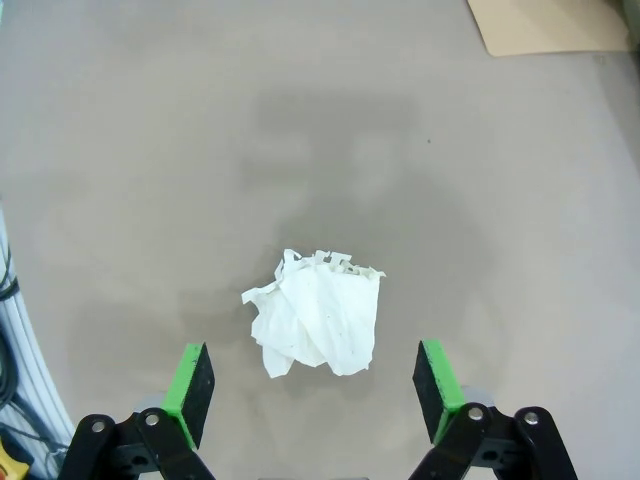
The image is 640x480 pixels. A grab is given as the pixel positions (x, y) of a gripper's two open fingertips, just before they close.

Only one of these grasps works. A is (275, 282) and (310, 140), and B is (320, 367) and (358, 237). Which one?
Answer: B

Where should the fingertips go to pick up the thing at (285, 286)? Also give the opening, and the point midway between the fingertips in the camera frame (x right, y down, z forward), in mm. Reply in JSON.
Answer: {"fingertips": [[235, 305], [394, 320]], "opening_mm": 80, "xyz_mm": [-2, 33, 179]}

